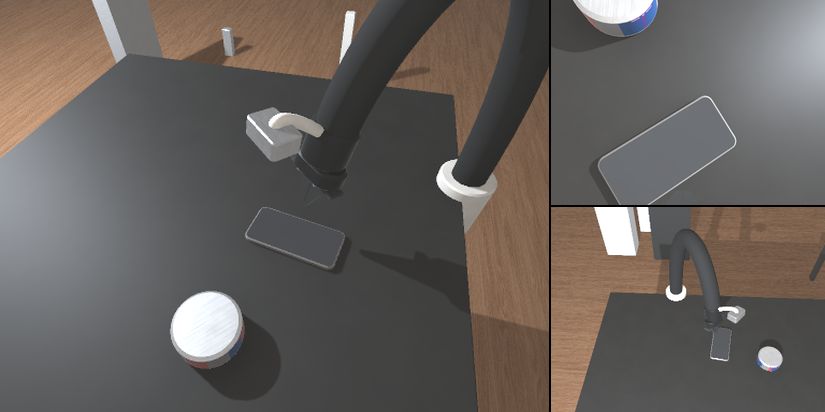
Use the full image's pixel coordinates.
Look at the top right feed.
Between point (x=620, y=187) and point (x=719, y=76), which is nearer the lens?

point (x=620, y=187)

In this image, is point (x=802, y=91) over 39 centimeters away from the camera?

no

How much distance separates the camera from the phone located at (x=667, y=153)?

18.3 centimeters

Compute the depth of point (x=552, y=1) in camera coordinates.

19.6 centimeters

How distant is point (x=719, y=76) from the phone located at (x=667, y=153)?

10.9 centimeters

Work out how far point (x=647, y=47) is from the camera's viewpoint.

20.1 centimeters

